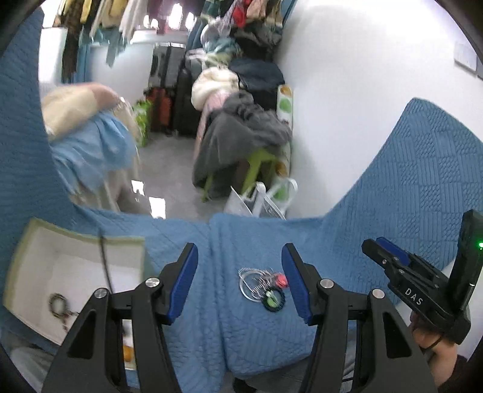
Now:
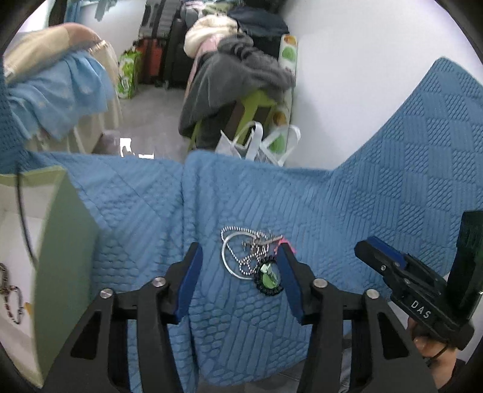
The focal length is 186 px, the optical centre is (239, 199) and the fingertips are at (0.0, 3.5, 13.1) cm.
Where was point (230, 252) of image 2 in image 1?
[245, 284]
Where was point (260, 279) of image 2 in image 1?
[266, 301]
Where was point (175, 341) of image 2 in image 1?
[212, 340]
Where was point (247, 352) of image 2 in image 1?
[259, 348]
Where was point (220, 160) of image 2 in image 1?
[234, 220]
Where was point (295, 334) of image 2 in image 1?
[293, 338]
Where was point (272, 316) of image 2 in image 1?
[275, 325]
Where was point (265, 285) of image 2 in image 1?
[269, 305]
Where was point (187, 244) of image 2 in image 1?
[218, 280]
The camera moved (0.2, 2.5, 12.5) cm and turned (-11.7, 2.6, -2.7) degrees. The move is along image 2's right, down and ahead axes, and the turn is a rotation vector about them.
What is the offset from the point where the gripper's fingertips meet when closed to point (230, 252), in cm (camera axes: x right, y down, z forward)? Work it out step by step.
In image 1: (245, 284)
Lens distortion: too large to triangulate
Depth ≈ 22.9 cm
Right of the camera ≈ -1.0 cm
Down from the camera ≈ 6.7 cm
From the fingertips = (right, down, depth) − fingertips = (-1.0, 6.7, 22.9) − (0.0, 3.5, 13.1) = (-1.0, 3.2, 9.8) cm
Between the fingers? no
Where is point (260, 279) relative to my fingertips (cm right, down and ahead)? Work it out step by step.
In image 1: (266, 301)
Lens distortion: too large to triangulate
Depth ≈ 21.3 cm
Right of the camera ≈ 2.6 cm
Down from the camera ≈ 9.8 cm
From the fingertips = (right, down, depth) − fingertips = (2.6, 9.8, 21.3) − (0.0, 3.5, 13.1) = (2.6, 6.3, 8.2) cm
Between the fingers? no
